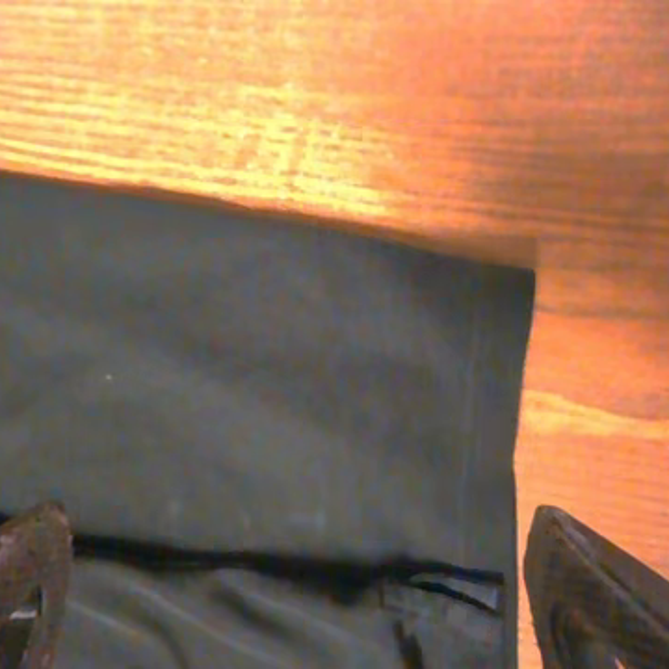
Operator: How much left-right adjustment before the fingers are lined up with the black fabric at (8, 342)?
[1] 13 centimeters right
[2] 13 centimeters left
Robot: 2
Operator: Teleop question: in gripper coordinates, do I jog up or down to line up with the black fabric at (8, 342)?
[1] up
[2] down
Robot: 2
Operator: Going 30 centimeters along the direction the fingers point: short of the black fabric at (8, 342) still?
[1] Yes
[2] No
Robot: 2
